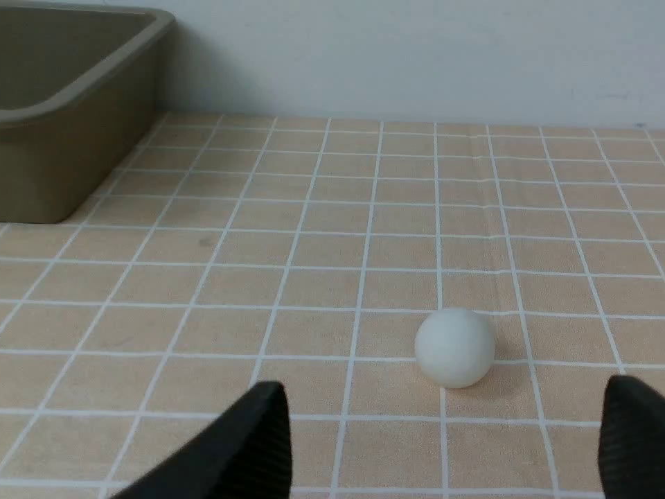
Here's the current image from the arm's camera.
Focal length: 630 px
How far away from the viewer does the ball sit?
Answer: ~0.297 meters.
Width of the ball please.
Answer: ~0.040 meters.
